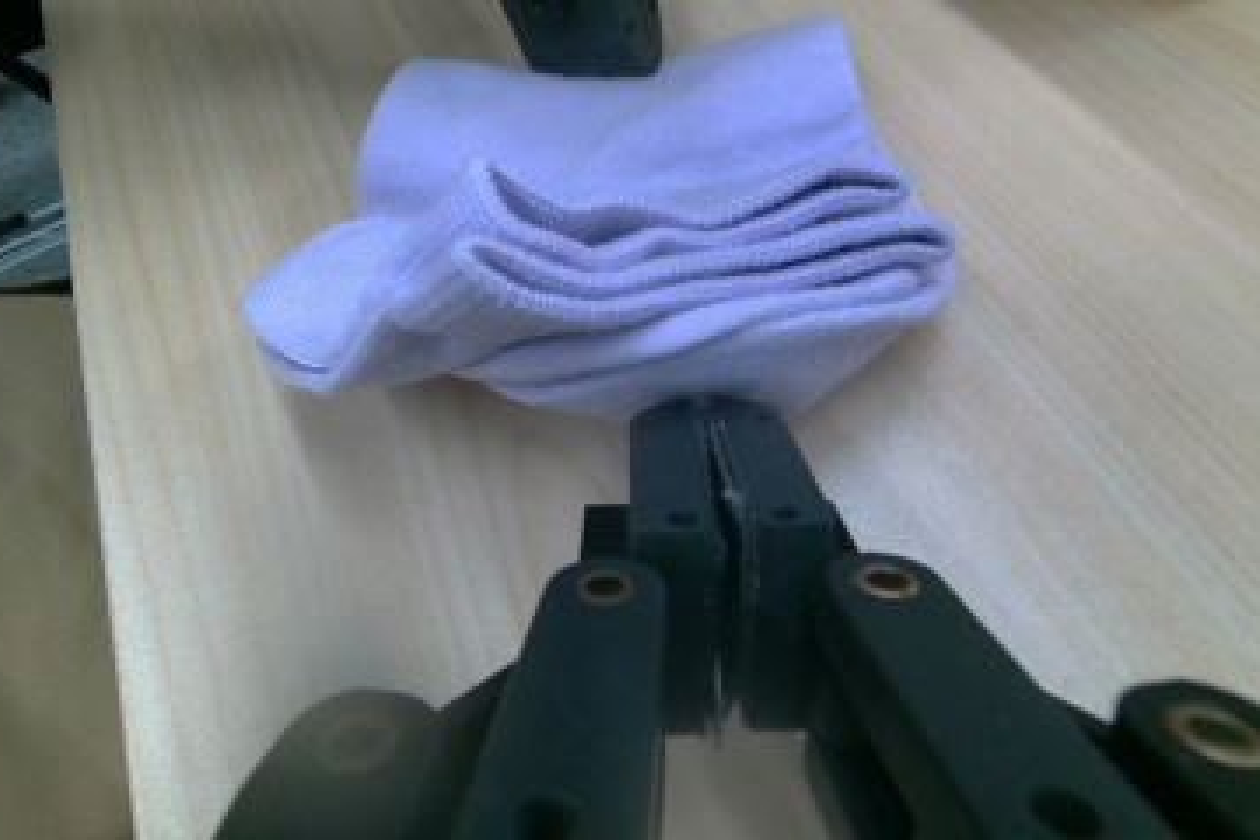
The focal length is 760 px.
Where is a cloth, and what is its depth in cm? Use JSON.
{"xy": [631, 243], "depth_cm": 9.1}
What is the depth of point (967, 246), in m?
0.13
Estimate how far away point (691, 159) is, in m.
0.13
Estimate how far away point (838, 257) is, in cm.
9.4
